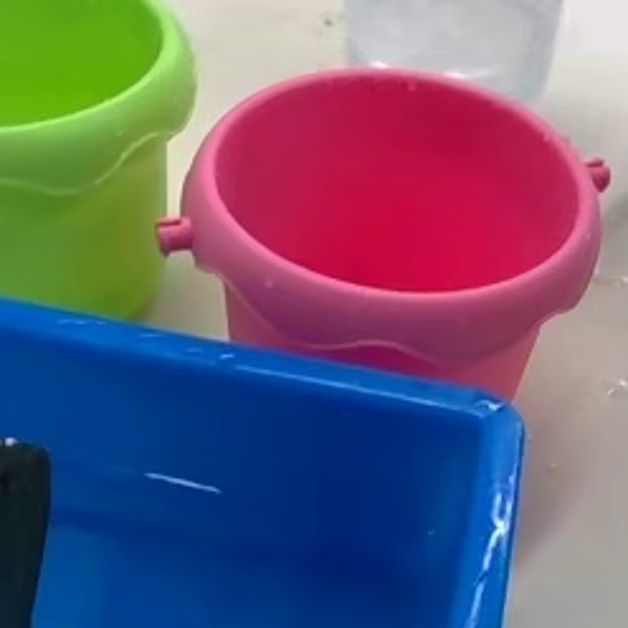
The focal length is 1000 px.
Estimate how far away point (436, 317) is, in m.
0.231
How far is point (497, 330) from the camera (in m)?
0.239
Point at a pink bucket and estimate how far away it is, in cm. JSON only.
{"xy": [388, 219], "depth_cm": 31.5}
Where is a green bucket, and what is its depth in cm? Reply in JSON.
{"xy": [39, 181], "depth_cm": 26.9}
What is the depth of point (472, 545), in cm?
20.2
